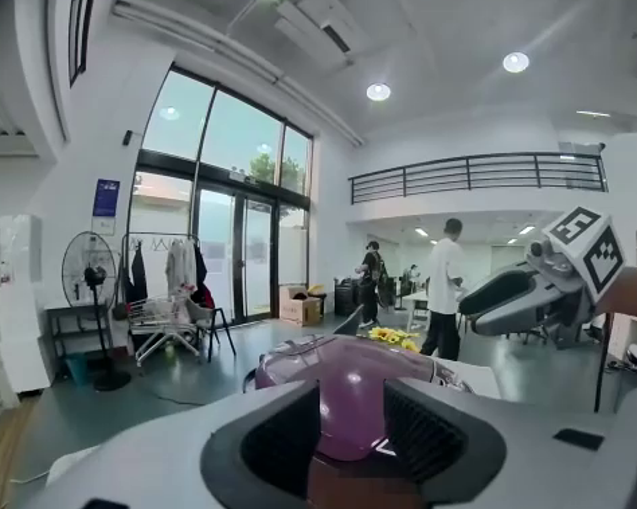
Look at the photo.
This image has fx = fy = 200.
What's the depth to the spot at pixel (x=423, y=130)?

4.40 m

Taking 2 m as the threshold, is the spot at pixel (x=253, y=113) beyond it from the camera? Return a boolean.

true

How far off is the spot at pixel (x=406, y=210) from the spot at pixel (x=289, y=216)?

2.73 m

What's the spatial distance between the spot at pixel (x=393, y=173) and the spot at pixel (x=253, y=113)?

3.49 m

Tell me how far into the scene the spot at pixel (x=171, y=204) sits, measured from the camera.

2.77 m

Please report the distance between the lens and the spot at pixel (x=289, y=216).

4.56 m

